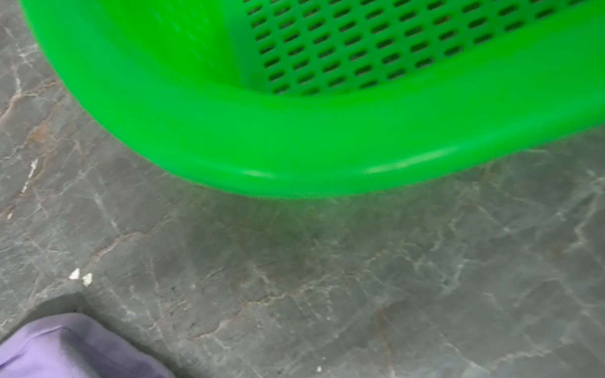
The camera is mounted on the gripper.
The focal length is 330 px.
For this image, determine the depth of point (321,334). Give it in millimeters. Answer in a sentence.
Along the camera's viewing axis, point (321,334) is 139mm out.
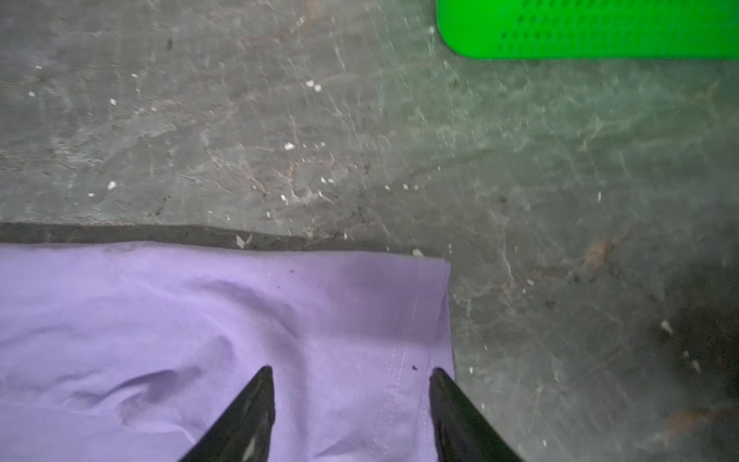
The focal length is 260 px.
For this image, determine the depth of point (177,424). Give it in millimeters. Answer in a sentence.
Along the camera's viewing axis, point (177,424) is 160mm out.
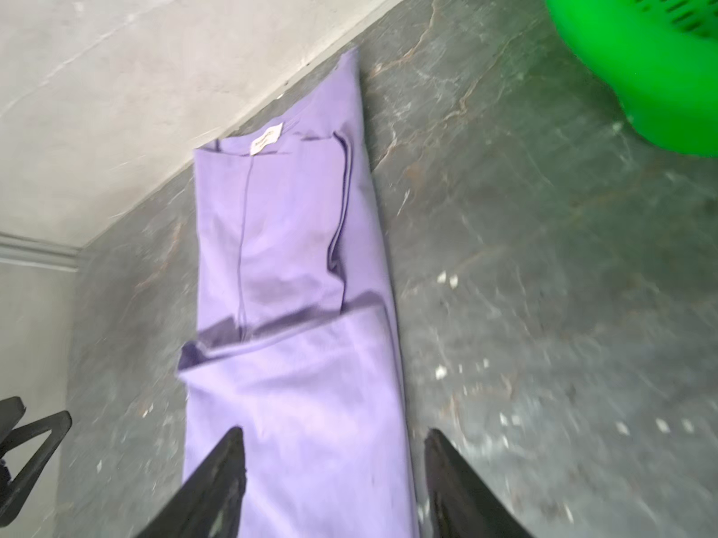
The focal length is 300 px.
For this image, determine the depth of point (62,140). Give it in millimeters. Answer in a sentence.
Along the camera's viewing axis, point (62,140) is 324mm out.
